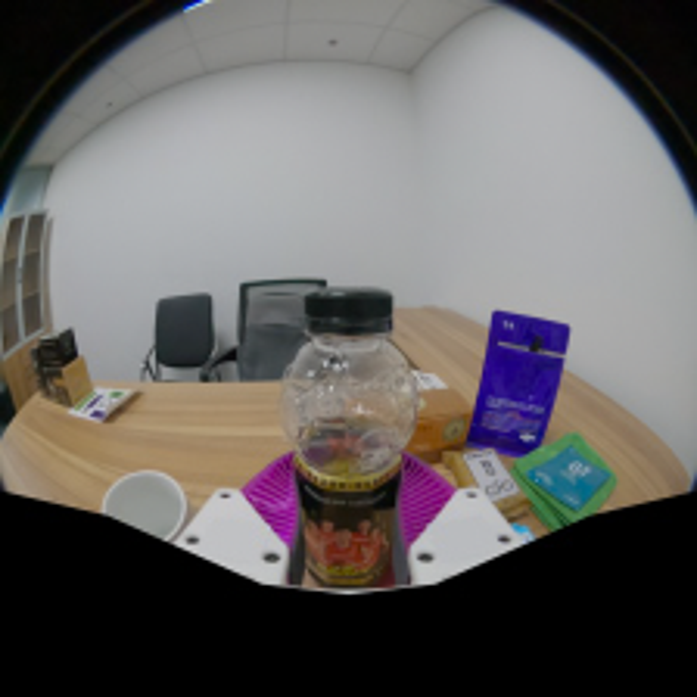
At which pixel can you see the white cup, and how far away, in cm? (x=144, y=499), 16 centimeters
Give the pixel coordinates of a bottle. (x=346, y=421)
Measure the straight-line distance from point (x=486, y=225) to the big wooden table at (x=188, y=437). 122 centimeters.
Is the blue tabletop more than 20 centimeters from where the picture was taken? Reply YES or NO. Not found.
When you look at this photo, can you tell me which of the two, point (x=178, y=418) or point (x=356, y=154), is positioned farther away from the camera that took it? Point (x=356, y=154).
